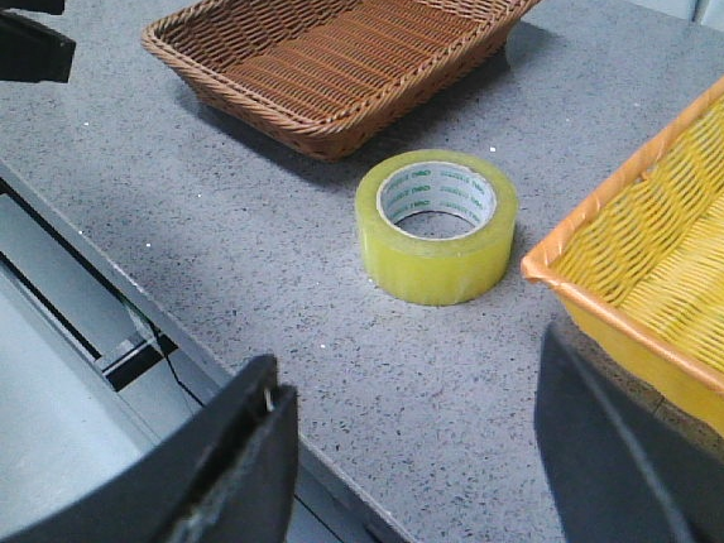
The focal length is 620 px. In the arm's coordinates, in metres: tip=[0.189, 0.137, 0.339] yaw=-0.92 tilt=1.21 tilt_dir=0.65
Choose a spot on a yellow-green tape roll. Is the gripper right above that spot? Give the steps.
Yellow-green tape roll: pixel (422, 270)
Going straight down, the gripper lands: below the picture
Gap right in the picture: about 0.009 m
Gap up in the picture: about 0.212 m
Picture right, in the arm's axes = (cos(yaw), sin(yaw)) = (cos(-0.92), sin(-0.92)) = (0.606, -0.796)
Picture up, in the arm's axes = (-sin(yaw), cos(yaw)) = (0.796, 0.606)
Move = gap right * picture right + gap up * picture up = 0.009 * (0.606, -0.796) + 0.212 * (0.796, 0.606) = (0.174, 0.121) m
Goal = tip + move = (0.189, 0.137) + (0.174, 0.121) = (0.363, 0.258) m
Distance to move = sqrt(0.174^2 + 0.121^2) = 0.212 m
Lined up (within 0.02 m)? 0.212 >= 0.02, so no
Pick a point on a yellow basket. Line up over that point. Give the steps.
Yellow basket: pixel (663, 265)
Going straight down, the gripper lands: below the picture
Gap right in the picture: about 0.174 m
Gap up in the picture: about 0.236 m
Picture right, in the arm's axes = (cos(yaw), sin(yaw)) = (cos(-0.92), sin(-0.92)) = (0.606, -0.796)
Picture up, in the arm's axes = (-sin(yaw), cos(yaw)) = (0.796, 0.606)
Move = gap right * picture right + gap up * picture up = 0.174 * (0.606, -0.796) + 0.236 * (0.796, 0.606) = (0.293, 0.005) m
Goal = tip + move = (0.189, 0.137) + (0.293, 0.005) = (0.482, 0.142) m
Distance to move = sqrt(0.293^2 + 0.005^2) = 0.293 m
Lined up already (within 0.02 m)? 0.293 >= 0.02, so no
